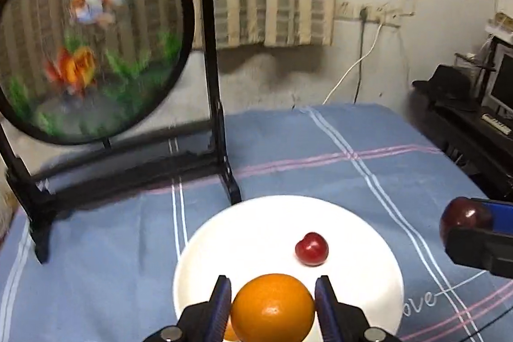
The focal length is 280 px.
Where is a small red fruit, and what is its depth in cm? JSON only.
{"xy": [311, 249], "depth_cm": 31.4}
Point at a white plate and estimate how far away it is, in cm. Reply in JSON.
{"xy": [226, 240], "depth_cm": 34.6}
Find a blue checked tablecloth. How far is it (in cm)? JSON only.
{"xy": [100, 286], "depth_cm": 30.4}
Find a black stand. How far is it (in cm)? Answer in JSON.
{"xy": [91, 41], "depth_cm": 24.1}
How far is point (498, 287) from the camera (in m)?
0.287
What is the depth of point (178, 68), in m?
0.318
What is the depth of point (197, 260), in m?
0.315
